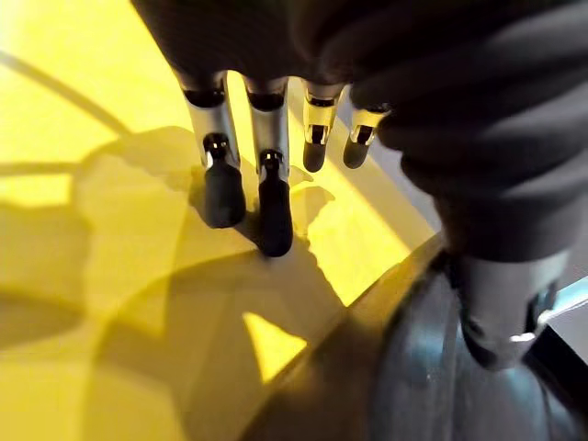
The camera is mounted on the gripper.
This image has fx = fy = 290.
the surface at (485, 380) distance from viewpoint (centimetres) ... 13.1
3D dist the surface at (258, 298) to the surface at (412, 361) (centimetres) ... 5.5
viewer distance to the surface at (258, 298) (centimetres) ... 10.5
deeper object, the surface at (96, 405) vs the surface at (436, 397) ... surface at (436, 397)
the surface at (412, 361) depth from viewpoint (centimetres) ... 7.5
